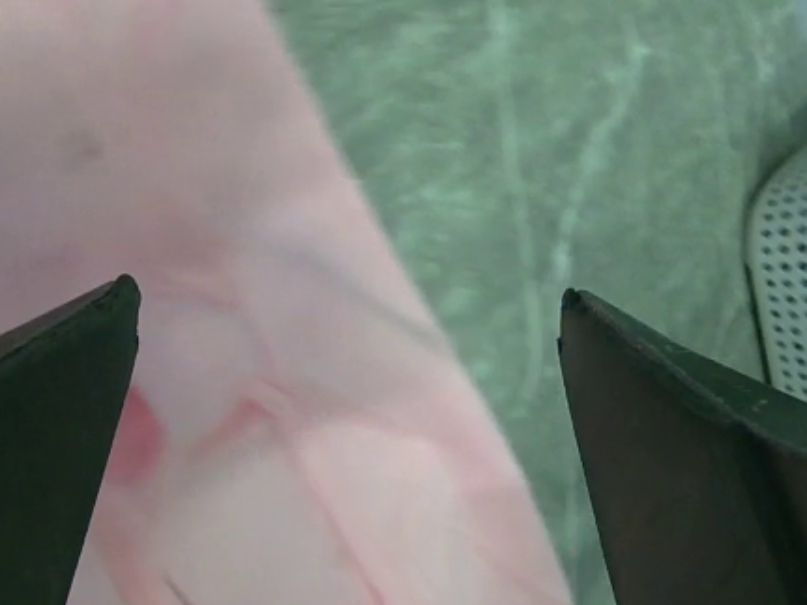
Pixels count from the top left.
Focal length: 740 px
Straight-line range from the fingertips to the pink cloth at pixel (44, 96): 117 millimeters.
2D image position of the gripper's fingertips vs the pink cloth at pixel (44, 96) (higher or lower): Lower.
